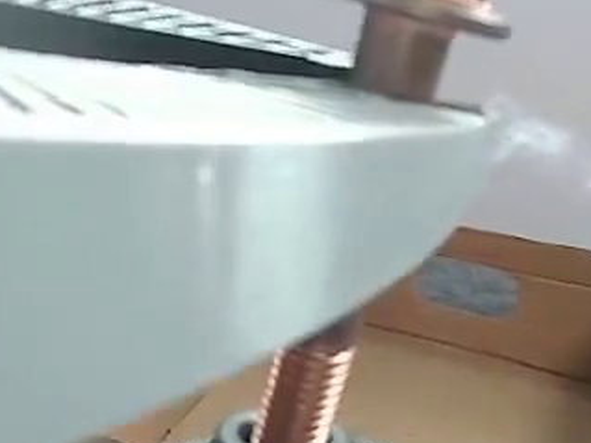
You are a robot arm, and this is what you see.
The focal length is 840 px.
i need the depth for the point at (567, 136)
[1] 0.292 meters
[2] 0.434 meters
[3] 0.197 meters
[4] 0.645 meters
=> [2]
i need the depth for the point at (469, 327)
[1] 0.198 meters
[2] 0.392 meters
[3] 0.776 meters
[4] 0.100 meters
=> [2]
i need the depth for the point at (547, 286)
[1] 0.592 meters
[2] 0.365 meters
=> [2]
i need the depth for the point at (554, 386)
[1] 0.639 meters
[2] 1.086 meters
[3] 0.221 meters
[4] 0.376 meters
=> [4]
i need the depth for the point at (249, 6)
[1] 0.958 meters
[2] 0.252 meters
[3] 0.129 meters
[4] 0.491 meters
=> [4]
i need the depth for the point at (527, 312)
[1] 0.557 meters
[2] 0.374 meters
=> [2]
